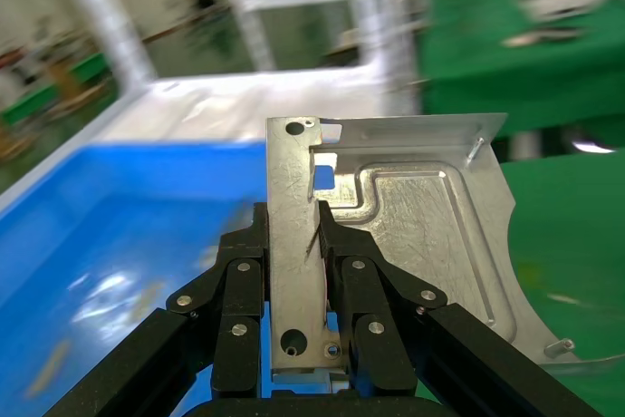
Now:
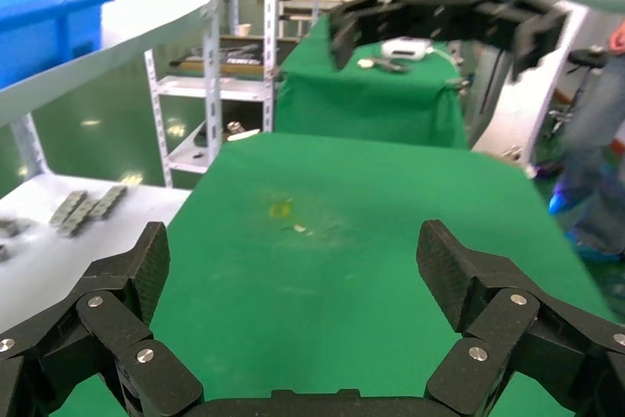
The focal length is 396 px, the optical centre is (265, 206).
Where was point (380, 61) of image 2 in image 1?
[540, 33]
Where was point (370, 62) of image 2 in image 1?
[525, 37]
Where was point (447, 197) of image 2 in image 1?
out of view
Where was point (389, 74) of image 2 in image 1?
[557, 46]
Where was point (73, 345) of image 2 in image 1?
on the gripper
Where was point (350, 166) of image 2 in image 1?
[582, 195]
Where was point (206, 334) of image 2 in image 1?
out of view
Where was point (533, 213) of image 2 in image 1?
out of view
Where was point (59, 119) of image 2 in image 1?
hidden
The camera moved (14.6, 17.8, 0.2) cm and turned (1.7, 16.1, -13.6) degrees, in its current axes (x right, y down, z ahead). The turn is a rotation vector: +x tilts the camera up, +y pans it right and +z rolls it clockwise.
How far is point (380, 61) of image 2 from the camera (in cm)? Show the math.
Same point in image 1: (540, 33)
Lens distortion: small
With the camera's turn undone = (540, 33) rotated by (-1.7, -16.1, 13.6) degrees = (423, 117)
Shift in y = 117 - 61 = 56 px
Pixels from centre = 117 - 206 = -89 px
Depth = (focal length * move down - pixels from centre * move ahead) / shift = (396 * 17.8 - (-89) * 0.2) / 56 = (7048.8 - (-17.8)) / 56 = 7066.6 / 56 = 126.2 cm
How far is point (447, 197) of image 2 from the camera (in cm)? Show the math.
Same point in image 1: out of view, so can't triangulate
Depth by eye ≈ 66.7 cm
